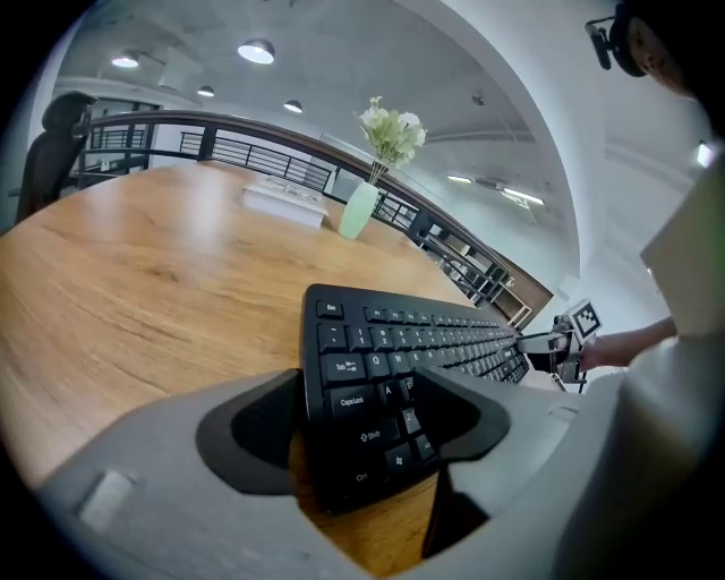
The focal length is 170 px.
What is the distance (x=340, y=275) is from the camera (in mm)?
240

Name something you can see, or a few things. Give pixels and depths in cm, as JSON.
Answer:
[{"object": "keyboard", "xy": [419, 341], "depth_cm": 11.9}]

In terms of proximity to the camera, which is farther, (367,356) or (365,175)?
(365,175)

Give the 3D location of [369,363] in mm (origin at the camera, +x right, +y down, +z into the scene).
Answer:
(5, 49, 105)

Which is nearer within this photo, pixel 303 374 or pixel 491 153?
pixel 303 374

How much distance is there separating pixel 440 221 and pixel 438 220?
0.012 metres

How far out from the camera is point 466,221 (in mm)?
5359

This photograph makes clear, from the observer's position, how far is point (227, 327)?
0.345 ft

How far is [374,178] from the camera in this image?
340 mm

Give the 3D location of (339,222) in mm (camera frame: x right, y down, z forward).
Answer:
(-64, -183, 464)

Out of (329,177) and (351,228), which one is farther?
(329,177)

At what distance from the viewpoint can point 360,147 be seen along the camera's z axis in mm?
4804

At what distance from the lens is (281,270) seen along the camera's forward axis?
0.616ft

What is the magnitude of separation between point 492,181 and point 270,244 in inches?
235.83

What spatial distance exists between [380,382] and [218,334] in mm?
116

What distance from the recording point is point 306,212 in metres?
0.315

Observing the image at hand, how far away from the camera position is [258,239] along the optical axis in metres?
0.213

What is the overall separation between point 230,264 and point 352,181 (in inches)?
263.43
